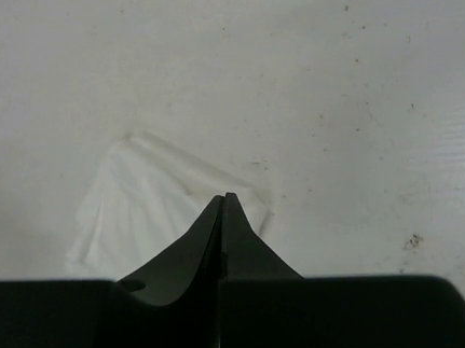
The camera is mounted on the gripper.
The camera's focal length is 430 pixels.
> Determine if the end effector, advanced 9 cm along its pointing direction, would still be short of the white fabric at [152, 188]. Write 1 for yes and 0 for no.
1
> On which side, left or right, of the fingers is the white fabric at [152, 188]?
Left.
